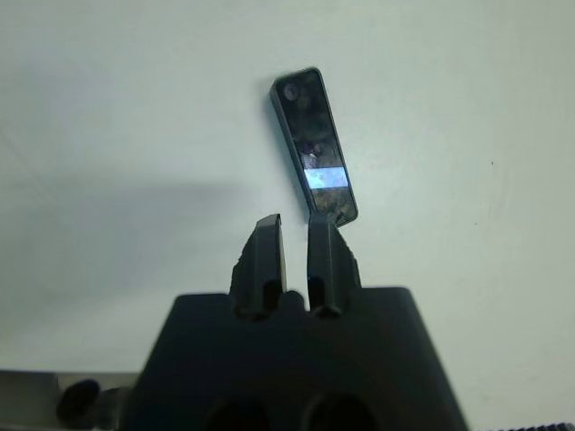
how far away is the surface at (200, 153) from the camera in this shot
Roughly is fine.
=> 15 cm
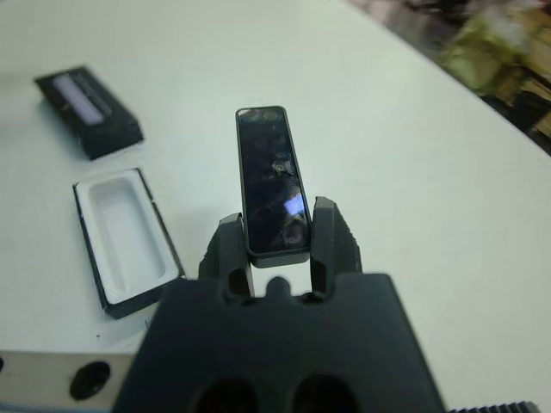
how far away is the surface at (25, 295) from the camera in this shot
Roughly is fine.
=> 16 cm
